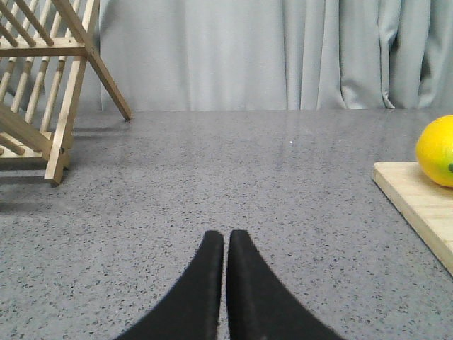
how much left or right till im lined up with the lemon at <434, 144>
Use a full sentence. Relative to the jaws, the side-to-side position of the lemon at <434, 144> is 18.2 cm right.
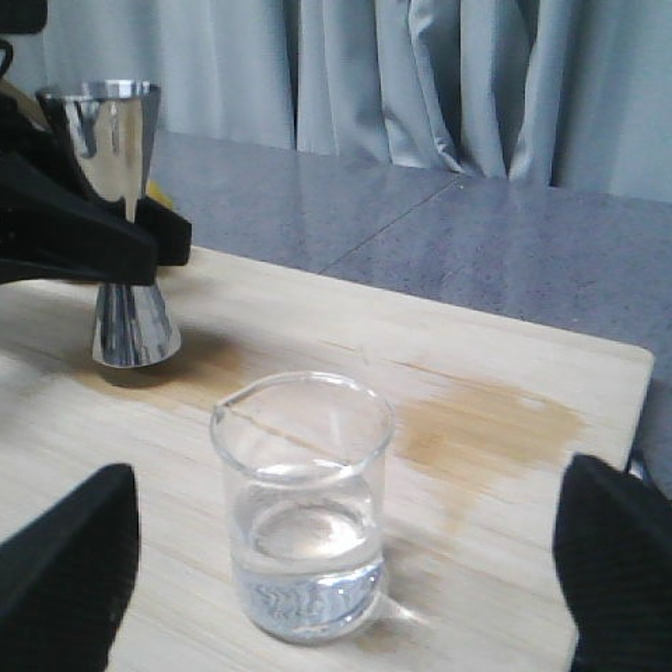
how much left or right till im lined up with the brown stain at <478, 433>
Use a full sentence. Relative to the jaws, the side-to-side position of the brown stain at <478, 433> is 5.1 cm right.
